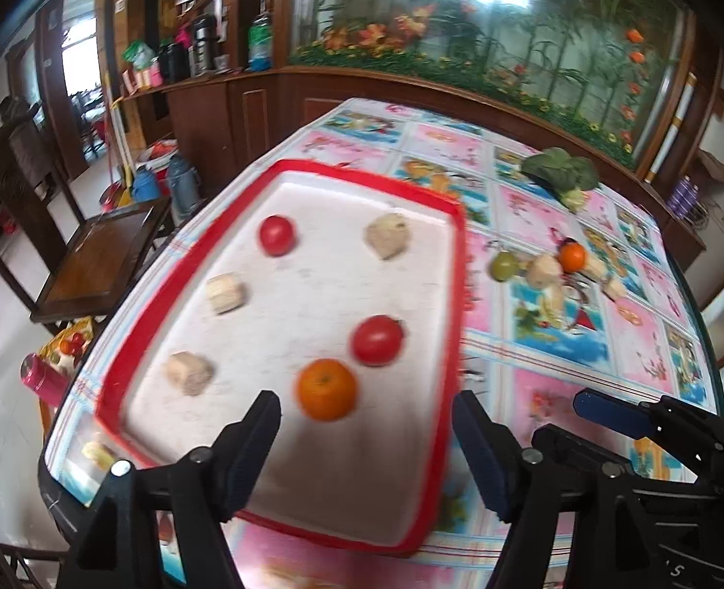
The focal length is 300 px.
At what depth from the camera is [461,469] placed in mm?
149

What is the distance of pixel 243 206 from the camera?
25.1 centimetres

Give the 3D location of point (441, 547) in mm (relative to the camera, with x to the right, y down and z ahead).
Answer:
(45, 140, 117)

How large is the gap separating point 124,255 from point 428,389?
76.1cm

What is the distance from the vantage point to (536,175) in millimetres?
400

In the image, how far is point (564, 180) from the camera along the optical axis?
360mm

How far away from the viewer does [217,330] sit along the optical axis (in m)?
0.188

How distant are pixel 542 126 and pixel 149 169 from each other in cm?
187.2

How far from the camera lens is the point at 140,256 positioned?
22.48 inches

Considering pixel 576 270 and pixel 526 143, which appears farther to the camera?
pixel 526 143

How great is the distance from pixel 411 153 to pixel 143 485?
45.4 cm

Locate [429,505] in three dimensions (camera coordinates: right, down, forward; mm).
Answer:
(33, 101, 114)

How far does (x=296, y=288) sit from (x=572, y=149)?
4.419 ft

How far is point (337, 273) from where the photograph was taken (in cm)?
23.1

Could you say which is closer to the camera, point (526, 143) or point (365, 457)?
point (365, 457)

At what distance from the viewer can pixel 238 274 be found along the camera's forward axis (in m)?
0.220

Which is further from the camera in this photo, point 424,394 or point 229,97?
point 229,97

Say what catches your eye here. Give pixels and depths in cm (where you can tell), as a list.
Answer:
- pink bottle (45,385)
- red-rimmed white tray (459,293): 20.4 cm
- green fruit (505,265): 24.0 cm
- leafy green vegetable (561,172): 36.3 cm
- wooden chair (98,254)
